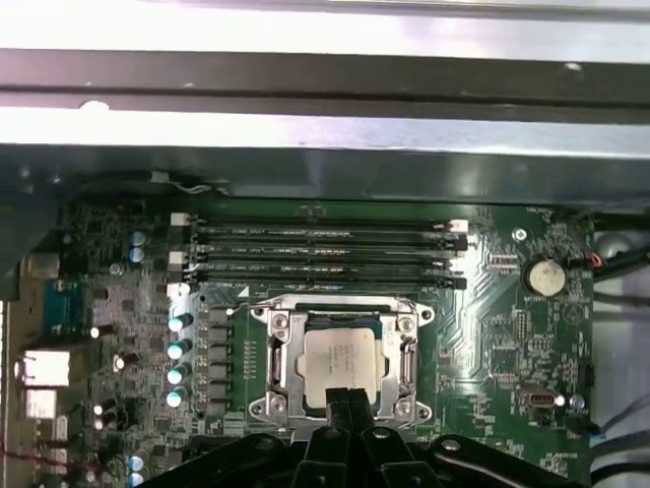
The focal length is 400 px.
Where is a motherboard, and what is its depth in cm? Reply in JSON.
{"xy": [204, 317], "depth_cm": 22.6}
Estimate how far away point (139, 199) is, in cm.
22.8
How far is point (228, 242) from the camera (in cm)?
22.5
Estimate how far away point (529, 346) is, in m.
0.23
